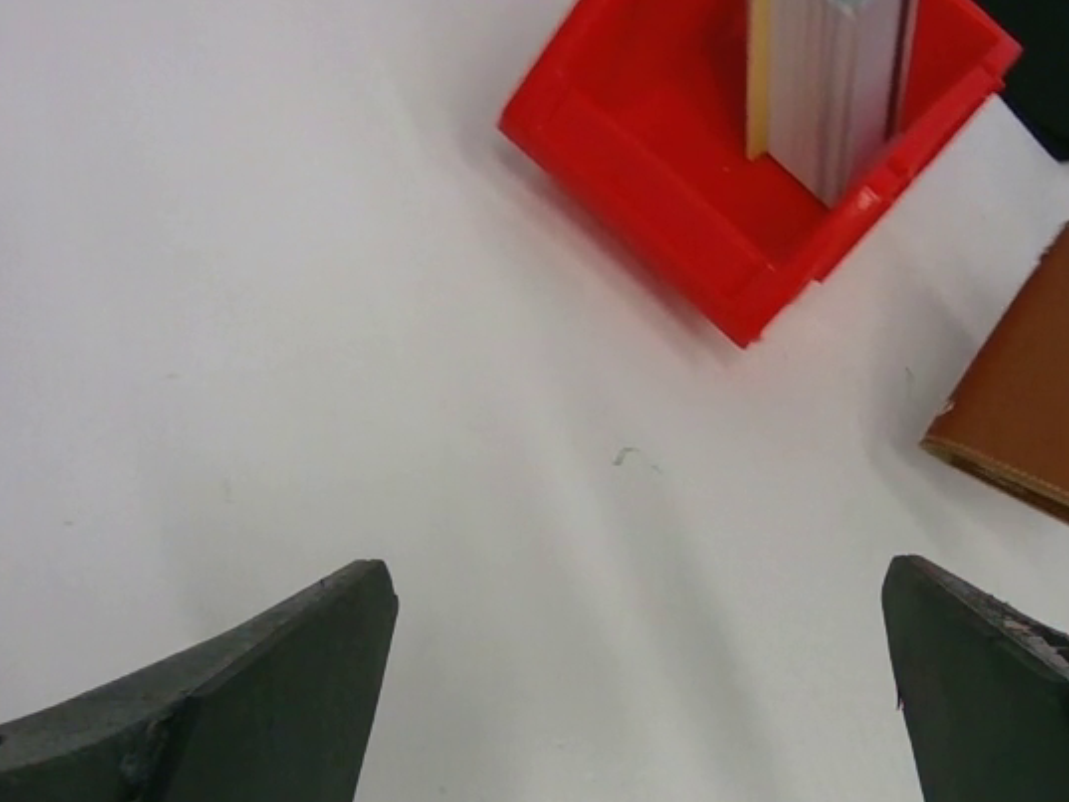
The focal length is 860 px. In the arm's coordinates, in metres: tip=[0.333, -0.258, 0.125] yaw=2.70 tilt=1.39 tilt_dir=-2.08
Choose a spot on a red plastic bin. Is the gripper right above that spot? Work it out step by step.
Red plastic bin: pixel (602, 78)
Where the gripper would land: (502, 714)
Offset right in the picture ~ 0.013 m
Offset up in the picture ~ 0.230 m
Picture right, in the arm's axes = (cos(yaw), sin(yaw)) = (cos(2.70), sin(2.70)) = (-0.904, 0.427)
Picture up, in the arm's axes = (-sin(yaw), cos(yaw)) = (-0.427, -0.904)
Move = offset right * picture right + offset up * picture up = 0.013 * (-0.904, 0.427) + 0.230 * (-0.427, -0.904) = (-0.110, -0.202) m
New position = tip + move = (0.333, -0.258) + (-0.110, -0.202) = (0.223, -0.460) m
Length of the move = sqrt((-0.110)**2 + (-0.202)**2) = 0.230 m
Lined up (within 0.02 m)? 0.230 >= 0.02, so no
